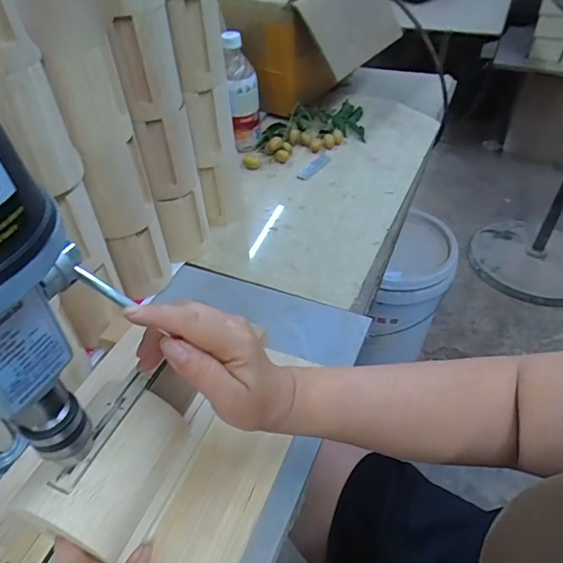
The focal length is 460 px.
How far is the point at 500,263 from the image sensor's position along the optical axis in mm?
1546

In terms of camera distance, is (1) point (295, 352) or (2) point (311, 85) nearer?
(1) point (295, 352)

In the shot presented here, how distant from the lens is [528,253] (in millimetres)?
1580

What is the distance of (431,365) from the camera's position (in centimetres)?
35.0

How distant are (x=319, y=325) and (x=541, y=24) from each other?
2.062m

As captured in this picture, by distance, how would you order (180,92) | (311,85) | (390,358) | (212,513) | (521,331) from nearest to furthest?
1. (212,513)
2. (180,92)
3. (311,85)
4. (390,358)
5. (521,331)

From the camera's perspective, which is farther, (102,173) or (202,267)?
(202,267)

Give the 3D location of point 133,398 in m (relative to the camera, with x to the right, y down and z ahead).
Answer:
(-0.106, 0.084, 0.329)

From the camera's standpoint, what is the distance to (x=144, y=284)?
55.7cm

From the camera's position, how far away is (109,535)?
0.930 ft

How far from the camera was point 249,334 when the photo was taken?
0.301 meters

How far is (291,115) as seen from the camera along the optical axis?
83.6 cm

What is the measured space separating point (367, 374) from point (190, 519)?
172 millimetres

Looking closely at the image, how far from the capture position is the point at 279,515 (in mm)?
378

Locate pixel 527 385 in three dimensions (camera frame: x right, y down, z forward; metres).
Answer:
(0.171, 0.072, 0.318)

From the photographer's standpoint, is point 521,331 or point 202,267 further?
point 521,331

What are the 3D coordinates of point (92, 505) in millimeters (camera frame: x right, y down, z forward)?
(-117, 139, 283)

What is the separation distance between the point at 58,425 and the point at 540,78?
2338mm

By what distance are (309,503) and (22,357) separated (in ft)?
1.271

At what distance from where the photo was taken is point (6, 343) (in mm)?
202

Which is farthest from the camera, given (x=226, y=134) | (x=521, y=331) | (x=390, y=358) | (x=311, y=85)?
(x=521, y=331)

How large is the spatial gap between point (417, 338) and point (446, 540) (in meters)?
0.802

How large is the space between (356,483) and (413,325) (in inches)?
28.62
